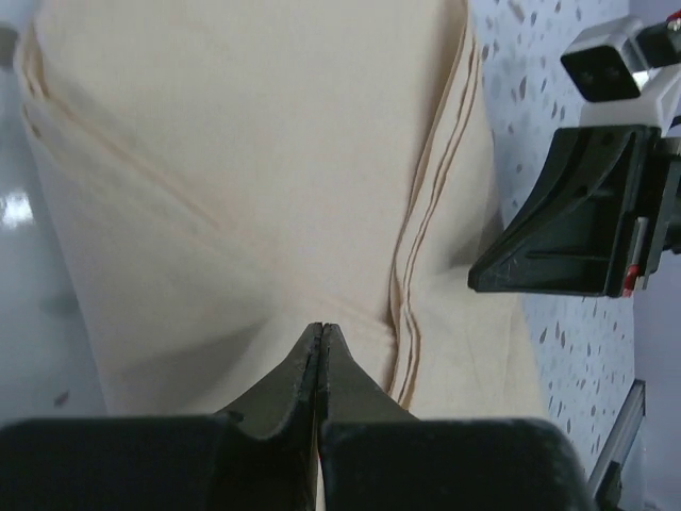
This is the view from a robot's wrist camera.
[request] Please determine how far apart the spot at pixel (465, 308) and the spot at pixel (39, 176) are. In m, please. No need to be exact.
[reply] 0.24 meters
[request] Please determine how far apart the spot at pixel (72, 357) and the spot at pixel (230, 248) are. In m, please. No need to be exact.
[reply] 0.07 meters
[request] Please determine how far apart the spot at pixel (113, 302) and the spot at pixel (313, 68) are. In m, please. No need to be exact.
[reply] 0.13 meters
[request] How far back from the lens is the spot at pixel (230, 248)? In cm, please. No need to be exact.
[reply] 17 centimeters
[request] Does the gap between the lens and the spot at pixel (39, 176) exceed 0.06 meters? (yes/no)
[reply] Yes
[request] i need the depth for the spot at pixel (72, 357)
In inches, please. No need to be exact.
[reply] 5 inches
